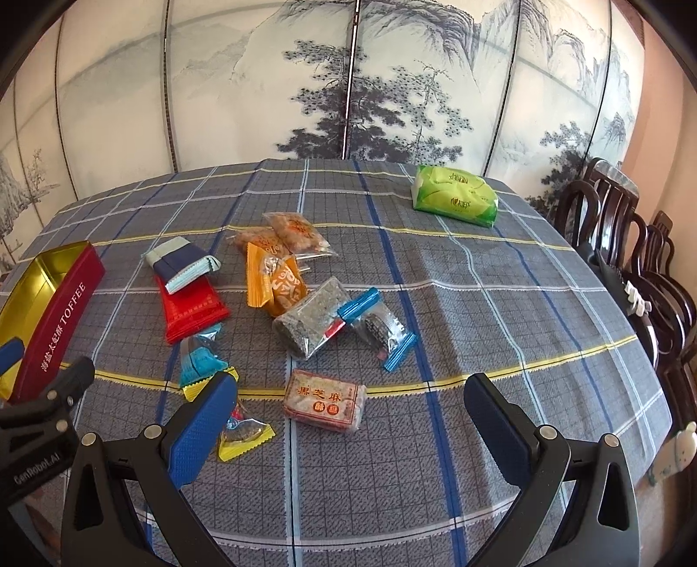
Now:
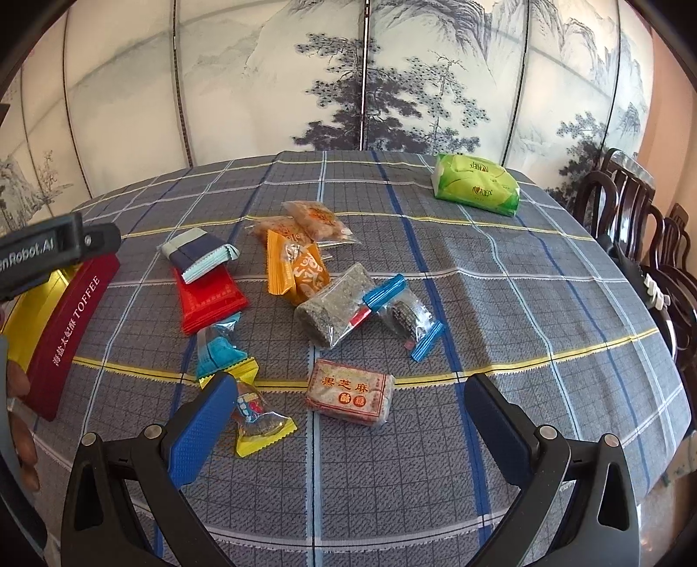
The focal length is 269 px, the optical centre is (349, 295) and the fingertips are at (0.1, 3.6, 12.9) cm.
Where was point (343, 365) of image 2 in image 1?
[318, 375]
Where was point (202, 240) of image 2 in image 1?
[185, 249]
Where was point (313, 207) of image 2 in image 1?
[293, 219]
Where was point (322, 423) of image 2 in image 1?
[299, 429]
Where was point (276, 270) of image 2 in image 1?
[255, 282]
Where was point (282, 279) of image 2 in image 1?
[260, 291]
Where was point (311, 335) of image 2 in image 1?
[287, 346]
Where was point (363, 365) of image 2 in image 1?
[338, 375]
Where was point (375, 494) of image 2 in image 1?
[350, 497]
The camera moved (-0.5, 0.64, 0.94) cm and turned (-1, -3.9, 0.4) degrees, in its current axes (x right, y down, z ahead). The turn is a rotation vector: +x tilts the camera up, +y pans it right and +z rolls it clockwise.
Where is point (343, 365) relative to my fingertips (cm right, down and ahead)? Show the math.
Same point in image 1: (318, 375)
Lens distortion: small
Without the rotation = (318, 375) rotated by (1, 3.9, -0.4) degrees = (337, 370)
Shift in x = 337 - 343 = -6 px, too small to triangulate
Depth by eye ≈ 16.5 cm
Right of the camera = (x - centre x) × depth / focal length = (343 - 349) × 16.5 / 269 = -0.4 cm
Down from the camera = (y - centre y) × depth / focal length = (365 - 295) × 16.5 / 269 = 4.3 cm
Offset = (right, down, depth) - fingertips = (-0.4, 4.3, 16.5) - (0.1, 3.6, 12.9) = (-0.5, 0.7, 3.6) cm
Would closing now pinch that exact spot? no
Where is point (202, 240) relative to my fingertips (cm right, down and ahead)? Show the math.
Same point in image 1: (185, 249)
Lens distortion: too large to triangulate
Depth by eye ≈ 24.8 cm
Right of the camera ≈ -15.5 cm
Down from the camera ≈ -5.8 cm
Offset = (right, down, depth) - fingertips = (-15.5, -5.8, 24.8) - (0.1, 3.6, 12.9) = (-15.6, -9.4, 11.9) cm
Would closing now pinch that exact spot? no
